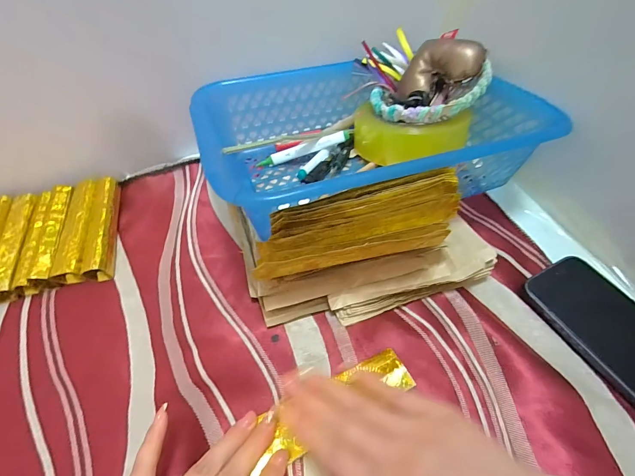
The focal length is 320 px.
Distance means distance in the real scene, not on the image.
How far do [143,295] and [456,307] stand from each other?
11.34 inches

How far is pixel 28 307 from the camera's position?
0.31m

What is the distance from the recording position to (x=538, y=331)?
0.27 meters

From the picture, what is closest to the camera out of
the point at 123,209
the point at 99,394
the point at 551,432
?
the point at 551,432

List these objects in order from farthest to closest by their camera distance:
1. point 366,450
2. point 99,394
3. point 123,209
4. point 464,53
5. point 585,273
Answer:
point 123,209 → point 464,53 → point 585,273 → point 99,394 → point 366,450

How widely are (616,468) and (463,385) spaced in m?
0.10

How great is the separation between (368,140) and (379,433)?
29.1cm

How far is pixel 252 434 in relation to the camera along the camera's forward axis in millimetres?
223

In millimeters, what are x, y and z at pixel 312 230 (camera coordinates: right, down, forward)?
(-4, -5, 247)

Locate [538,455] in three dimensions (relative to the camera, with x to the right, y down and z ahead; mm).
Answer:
(149, 146, 217)

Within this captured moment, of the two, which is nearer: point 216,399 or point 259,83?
point 216,399

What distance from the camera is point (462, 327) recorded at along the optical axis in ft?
0.89

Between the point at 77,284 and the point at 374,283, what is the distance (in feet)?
0.95

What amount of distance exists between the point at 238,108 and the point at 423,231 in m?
0.27

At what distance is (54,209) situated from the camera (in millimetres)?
351

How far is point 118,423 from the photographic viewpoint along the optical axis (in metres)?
0.24

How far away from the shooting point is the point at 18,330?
295 mm

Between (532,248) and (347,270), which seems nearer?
(347,270)

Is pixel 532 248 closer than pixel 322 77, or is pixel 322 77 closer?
pixel 532 248

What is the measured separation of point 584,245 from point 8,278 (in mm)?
555

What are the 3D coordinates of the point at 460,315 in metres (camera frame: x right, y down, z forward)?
(0.123, 0.066, 0.277)

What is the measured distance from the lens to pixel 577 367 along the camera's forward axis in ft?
0.81

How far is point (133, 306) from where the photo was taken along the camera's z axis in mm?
302
